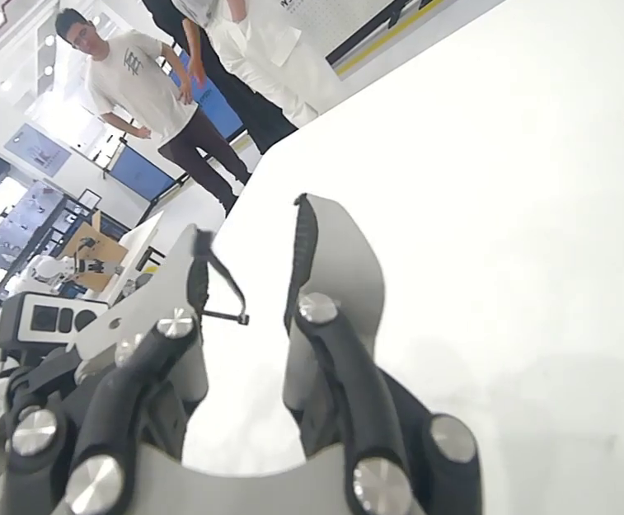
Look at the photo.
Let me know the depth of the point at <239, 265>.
52.2 centimeters
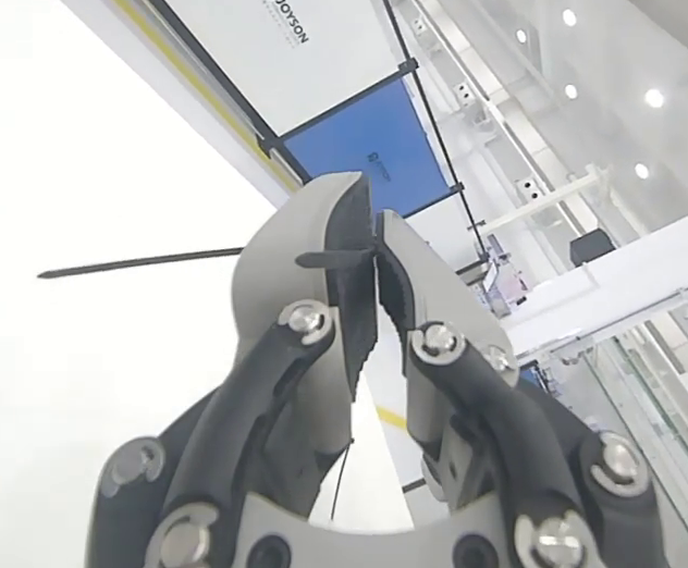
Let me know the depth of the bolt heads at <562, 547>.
6.1 centimeters
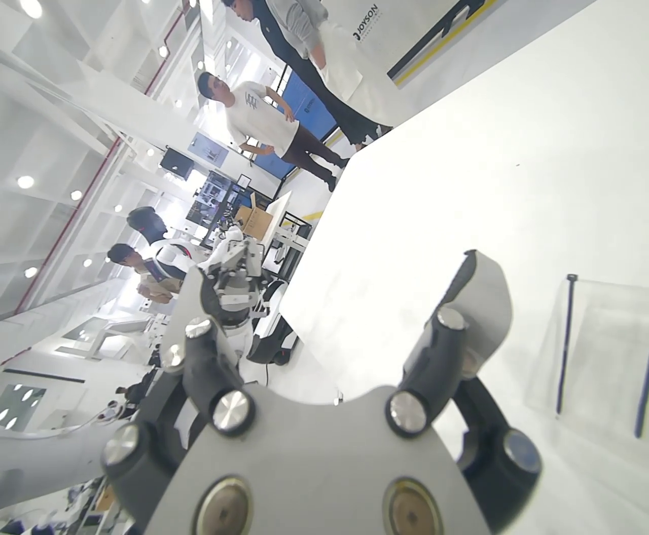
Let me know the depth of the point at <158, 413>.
6.6 centimeters
